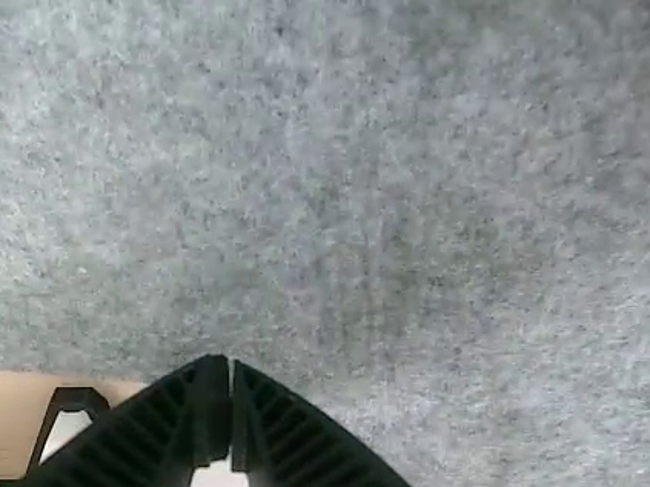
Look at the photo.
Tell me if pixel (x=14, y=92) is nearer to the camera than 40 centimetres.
yes
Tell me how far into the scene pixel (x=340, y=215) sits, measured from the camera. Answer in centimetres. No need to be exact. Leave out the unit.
18
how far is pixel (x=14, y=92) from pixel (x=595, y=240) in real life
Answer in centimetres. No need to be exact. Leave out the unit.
15
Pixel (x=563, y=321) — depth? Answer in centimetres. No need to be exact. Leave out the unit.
20
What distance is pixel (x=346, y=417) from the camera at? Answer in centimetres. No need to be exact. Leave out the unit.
23
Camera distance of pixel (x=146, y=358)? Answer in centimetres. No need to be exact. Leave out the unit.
22
